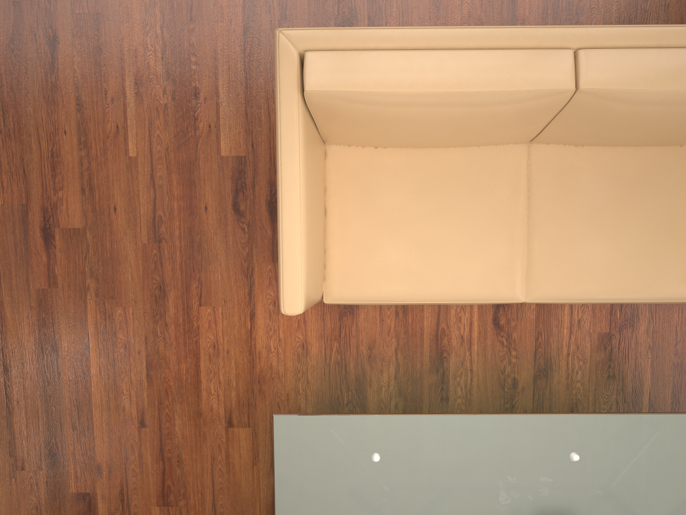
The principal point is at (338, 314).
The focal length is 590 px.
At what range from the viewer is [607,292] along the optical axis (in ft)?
7.22

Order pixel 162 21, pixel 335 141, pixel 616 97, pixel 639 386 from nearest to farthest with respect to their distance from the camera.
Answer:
pixel 616 97 < pixel 335 141 < pixel 162 21 < pixel 639 386

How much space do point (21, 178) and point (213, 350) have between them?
1.12m

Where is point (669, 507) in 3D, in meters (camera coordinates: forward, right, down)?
(2.15, 1.20, 0.70)

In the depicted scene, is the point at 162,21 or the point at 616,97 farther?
the point at 162,21

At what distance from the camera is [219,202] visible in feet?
8.49

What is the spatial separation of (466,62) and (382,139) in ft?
1.34

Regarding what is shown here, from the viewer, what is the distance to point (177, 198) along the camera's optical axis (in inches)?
102

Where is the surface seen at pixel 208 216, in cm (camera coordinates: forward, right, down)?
(260, -57, -43)

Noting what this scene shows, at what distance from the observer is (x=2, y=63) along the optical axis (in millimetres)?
2528

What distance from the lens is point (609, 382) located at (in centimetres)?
267

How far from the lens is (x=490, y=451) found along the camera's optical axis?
2129 millimetres

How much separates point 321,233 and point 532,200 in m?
0.79

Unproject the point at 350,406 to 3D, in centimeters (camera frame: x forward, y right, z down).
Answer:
(269, 5, 41)

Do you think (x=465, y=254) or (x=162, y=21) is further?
(x=162, y=21)

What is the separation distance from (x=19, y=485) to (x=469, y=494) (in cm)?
205

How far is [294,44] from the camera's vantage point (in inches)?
68.9

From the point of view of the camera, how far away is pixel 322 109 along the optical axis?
1.83 metres

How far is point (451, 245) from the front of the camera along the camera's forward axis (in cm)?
218

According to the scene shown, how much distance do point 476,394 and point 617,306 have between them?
2.41 feet

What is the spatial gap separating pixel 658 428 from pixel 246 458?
5.57ft

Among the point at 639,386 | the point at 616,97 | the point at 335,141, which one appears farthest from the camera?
the point at 639,386

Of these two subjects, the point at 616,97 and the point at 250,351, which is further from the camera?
the point at 250,351
